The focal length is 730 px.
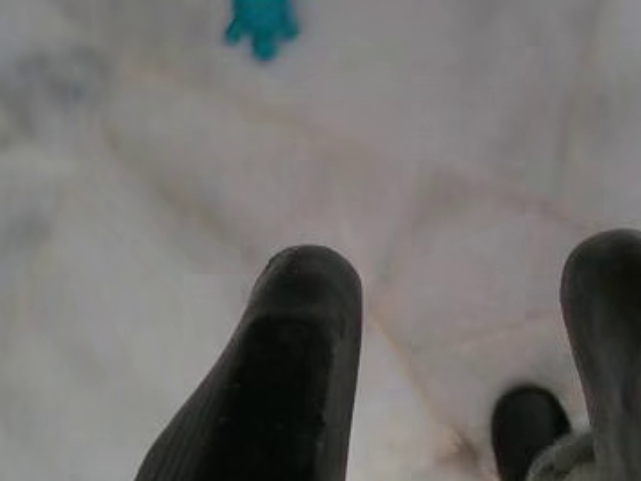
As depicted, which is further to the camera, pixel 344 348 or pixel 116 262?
pixel 116 262

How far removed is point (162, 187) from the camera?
659 millimetres

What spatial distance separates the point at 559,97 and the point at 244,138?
0.914 ft

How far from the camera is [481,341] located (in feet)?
1.99

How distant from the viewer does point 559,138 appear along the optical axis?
60.0 cm

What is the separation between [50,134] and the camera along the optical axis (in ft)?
2.23

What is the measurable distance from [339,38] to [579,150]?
23.3cm

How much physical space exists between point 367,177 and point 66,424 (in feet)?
1.14

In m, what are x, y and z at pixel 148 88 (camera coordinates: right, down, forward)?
(-0.151, -0.136, 0.664)

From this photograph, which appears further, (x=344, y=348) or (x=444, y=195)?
(x=444, y=195)

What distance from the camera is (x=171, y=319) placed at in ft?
2.15

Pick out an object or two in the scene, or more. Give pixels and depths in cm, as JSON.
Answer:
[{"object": "pale floor", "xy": [554, 16], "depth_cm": 60.5}]

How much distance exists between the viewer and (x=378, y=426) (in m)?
0.62

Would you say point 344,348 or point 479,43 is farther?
point 479,43

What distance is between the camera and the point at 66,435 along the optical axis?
672 mm

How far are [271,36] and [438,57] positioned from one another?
148 mm

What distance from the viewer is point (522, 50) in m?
0.61

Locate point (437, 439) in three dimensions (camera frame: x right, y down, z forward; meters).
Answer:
(0.101, 0.171, 0.610)
